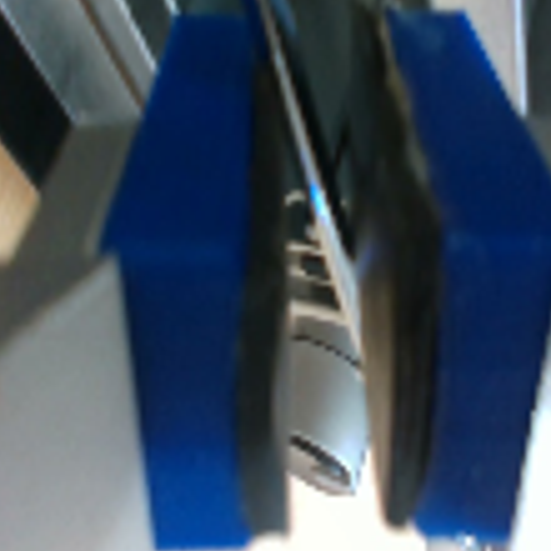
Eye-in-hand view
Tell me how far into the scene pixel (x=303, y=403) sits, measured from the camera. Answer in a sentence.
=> That's 17.0 centimetres.
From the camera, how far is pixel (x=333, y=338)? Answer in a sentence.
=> I'd say 17.0 centimetres.
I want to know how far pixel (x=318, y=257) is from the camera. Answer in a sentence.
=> Pixel (x=318, y=257) sits about 15.9 centimetres away.
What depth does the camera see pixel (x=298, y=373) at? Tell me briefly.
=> 17.3 centimetres, roughly.
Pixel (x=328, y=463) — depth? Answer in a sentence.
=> It's about 16.9 centimetres away.
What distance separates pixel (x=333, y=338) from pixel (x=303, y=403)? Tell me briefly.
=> 1.6 centimetres
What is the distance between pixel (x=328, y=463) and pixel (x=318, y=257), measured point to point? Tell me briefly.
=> About 4.3 centimetres, straight-line.
